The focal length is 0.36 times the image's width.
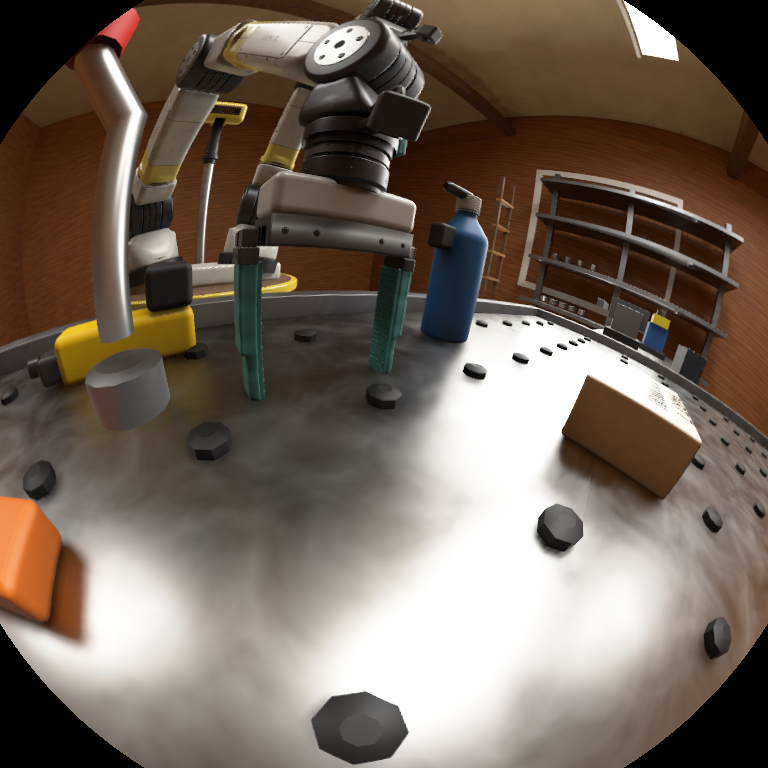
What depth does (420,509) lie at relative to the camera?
4.87 inches

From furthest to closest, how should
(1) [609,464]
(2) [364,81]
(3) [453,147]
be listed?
1. (3) [453,147]
2. (1) [609,464]
3. (2) [364,81]

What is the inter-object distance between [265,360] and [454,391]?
0.183 metres

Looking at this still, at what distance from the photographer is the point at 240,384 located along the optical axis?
20.2cm

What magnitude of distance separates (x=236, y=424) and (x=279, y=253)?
602.2 cm

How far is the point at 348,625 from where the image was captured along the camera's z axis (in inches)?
2.71

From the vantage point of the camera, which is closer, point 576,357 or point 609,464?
point 609,464

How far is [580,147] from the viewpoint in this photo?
7.269 ft

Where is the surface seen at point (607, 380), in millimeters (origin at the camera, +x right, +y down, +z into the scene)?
(179, -3, 167)

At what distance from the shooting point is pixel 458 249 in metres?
0.323

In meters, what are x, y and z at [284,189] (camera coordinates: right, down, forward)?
(-0.056, -0.110, 0.120)

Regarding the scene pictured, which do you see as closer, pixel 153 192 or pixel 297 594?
pixel 297 594

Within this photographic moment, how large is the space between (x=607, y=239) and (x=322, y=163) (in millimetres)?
4060

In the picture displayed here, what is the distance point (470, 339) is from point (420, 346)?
0.406 feet

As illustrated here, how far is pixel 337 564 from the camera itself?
9.2 centimetres

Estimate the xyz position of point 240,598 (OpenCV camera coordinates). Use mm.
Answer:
(-53, 79, 68)

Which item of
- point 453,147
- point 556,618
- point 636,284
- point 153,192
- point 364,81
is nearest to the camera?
point 556,618

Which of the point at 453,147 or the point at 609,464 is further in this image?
the point at 453,147

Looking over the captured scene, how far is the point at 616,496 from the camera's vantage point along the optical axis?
13.3cm

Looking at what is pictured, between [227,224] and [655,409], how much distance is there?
5984 millimetres

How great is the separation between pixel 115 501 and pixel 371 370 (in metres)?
0.231

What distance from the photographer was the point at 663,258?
1.773m

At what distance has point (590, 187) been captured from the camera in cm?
201.7
